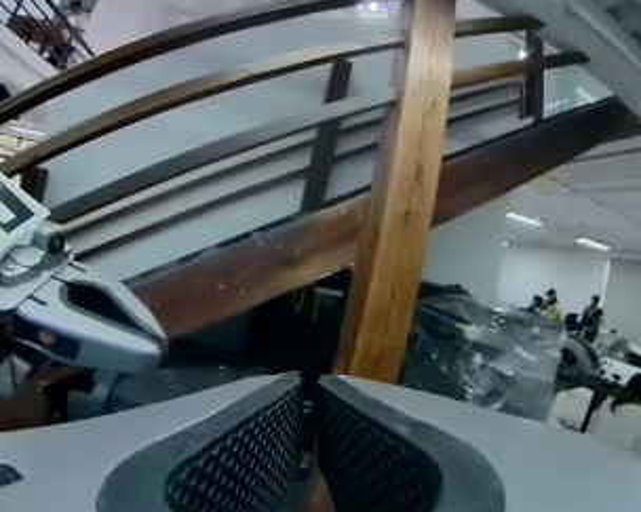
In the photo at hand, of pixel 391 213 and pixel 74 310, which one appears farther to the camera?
pixel 391 213

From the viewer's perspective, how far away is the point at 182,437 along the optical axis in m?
0.065

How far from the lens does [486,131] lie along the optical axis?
252.4cm

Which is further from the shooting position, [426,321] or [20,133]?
[20,133]

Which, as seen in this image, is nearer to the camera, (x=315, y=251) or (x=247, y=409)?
(x=247, y=409)

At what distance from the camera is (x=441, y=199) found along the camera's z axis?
1039 mm

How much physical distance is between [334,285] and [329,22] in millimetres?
1945

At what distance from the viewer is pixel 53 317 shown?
17.6 cm

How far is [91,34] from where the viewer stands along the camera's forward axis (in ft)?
6.034

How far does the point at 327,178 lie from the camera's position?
2284 mm

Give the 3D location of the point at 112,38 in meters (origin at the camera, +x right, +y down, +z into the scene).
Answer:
(-1.668, -1.705, 1.900)

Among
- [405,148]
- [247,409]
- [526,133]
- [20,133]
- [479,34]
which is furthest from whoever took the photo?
[20,133]

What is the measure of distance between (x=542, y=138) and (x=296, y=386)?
1.490m

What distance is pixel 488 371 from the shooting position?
1.140 m

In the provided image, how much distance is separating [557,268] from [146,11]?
21.671ft

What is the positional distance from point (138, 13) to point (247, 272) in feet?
8.073

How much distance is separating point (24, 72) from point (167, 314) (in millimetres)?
3276

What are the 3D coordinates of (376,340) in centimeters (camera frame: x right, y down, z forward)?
(15.4, 23.4, 86.9)

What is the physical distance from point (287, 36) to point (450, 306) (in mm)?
2087

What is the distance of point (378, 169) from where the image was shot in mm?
918

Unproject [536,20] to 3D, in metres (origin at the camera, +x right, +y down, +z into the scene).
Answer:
(0.939, -0.973, 0.989)

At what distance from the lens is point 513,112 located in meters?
2.589

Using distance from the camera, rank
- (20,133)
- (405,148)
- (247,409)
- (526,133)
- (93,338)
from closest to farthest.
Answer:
(247,409) → (93,338) → (405,148) → (526,133) → (20,133)
